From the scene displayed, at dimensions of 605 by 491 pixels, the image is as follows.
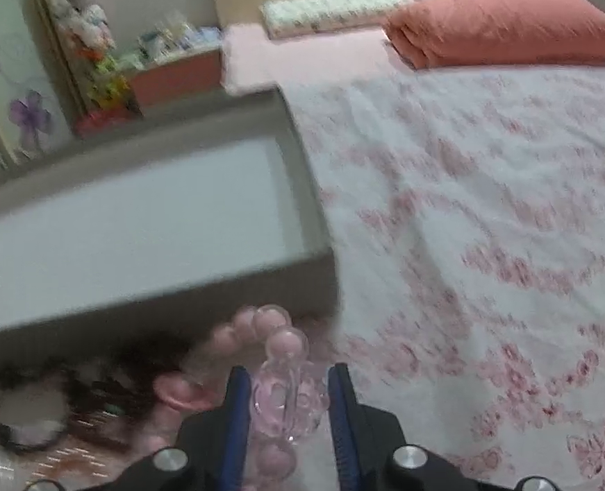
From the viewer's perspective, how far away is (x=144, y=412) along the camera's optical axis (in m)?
0.158

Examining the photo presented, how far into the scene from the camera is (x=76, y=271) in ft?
0.783

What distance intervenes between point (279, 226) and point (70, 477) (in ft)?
0.546

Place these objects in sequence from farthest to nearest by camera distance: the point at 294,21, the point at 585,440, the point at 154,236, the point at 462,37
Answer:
the point at 294,21, the point at 462,37, the point at 154,236, the point at 585,440

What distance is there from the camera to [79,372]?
178 millimetres

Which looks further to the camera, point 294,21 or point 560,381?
point 294,21

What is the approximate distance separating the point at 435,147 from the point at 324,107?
116 millimetres

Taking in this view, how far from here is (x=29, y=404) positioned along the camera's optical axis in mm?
168

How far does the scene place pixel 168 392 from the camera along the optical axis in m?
0.155

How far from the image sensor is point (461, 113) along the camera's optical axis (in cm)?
31.6

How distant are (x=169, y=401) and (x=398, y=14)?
145.7 centimetres

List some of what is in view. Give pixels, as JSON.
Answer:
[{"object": "pink bead bracelet", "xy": [254, 326]}, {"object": "dark bead bracelets", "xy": [28, 412]}]

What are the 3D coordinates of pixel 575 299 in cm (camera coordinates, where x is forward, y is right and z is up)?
(16.8, 12.7, -2.3)

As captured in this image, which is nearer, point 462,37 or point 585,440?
point 585,440

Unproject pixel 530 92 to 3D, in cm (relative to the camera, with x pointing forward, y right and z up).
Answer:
(34.0, 21.2, 14.6)

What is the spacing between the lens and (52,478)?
5.44 inches

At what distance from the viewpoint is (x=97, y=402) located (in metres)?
0.163

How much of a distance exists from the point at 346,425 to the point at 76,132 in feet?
7.823
